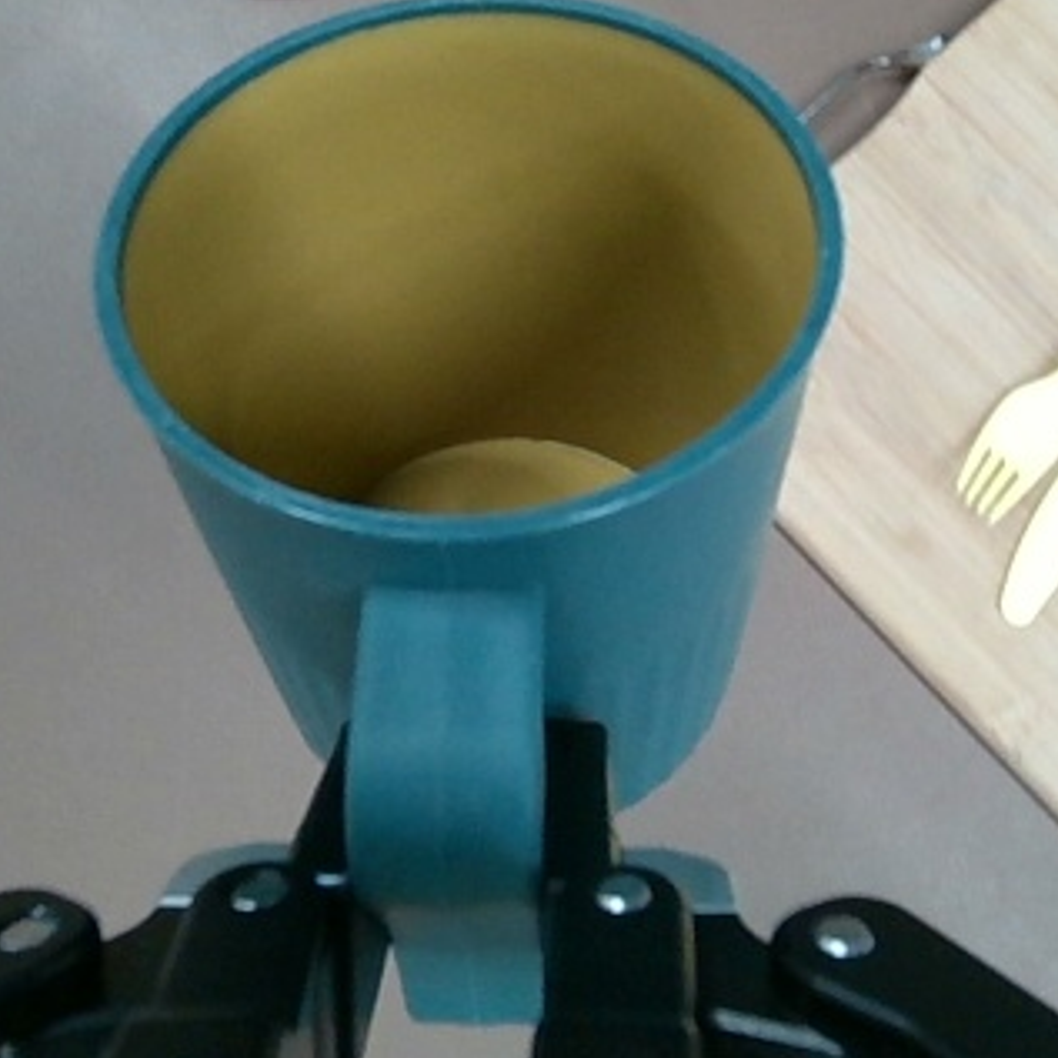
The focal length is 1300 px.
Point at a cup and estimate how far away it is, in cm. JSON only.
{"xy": [468, 275], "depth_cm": 20.6}
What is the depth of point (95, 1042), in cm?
10.6
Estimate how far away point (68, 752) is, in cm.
44.6
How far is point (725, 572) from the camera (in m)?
0.157
